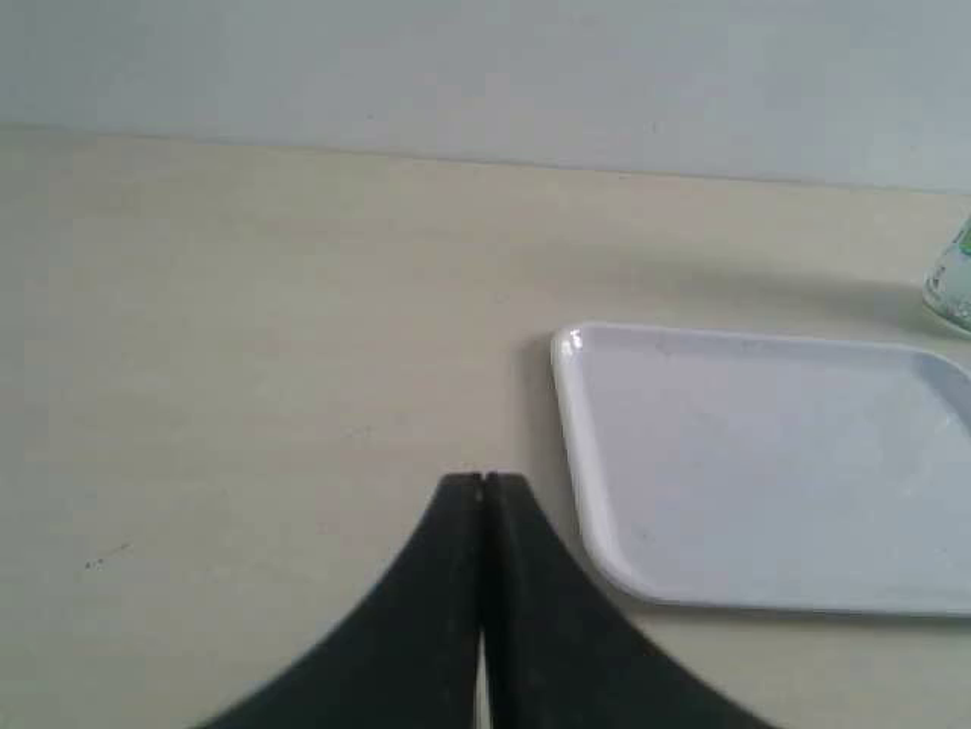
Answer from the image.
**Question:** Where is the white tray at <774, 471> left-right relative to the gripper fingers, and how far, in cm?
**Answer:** Right: 15.2 centimeters.

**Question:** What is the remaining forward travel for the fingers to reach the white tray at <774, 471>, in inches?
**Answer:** 9.6 inches.

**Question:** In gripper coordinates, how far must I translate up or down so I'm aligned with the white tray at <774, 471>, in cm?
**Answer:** Down: 13.7 centimeters.

